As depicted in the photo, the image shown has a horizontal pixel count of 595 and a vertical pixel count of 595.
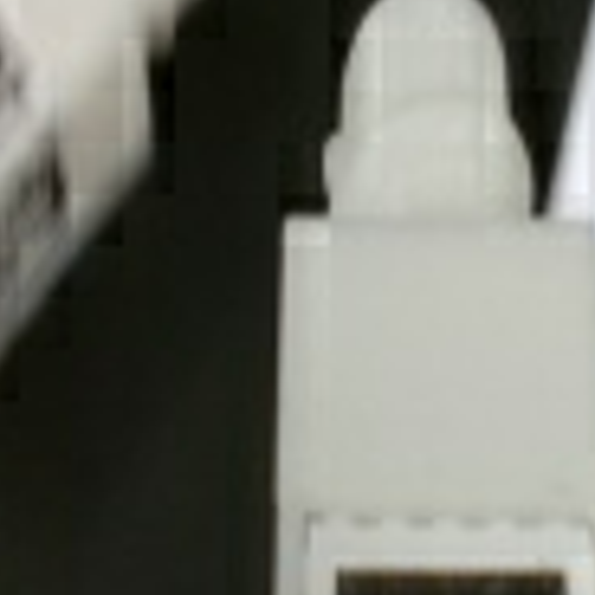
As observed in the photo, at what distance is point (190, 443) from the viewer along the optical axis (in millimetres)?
225

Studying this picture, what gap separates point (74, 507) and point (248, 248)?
50 mm

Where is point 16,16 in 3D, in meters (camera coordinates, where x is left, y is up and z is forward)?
(0.056, 0.031, 0.214)

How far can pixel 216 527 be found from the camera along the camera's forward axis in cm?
22.0

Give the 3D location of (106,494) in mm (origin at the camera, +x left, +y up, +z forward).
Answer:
(41, -24, 222)

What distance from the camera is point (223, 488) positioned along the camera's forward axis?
0.730 feet

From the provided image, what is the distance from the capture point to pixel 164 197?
0.238 m

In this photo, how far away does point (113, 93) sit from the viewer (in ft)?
0.728

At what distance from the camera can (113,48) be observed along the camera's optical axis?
217 millimetres

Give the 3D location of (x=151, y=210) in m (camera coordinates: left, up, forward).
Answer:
(0.033, 0.011, 0.237)

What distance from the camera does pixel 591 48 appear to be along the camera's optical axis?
0.820ft

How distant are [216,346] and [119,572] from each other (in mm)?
35

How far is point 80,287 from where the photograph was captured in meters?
0.233

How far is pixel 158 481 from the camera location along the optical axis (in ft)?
0.730
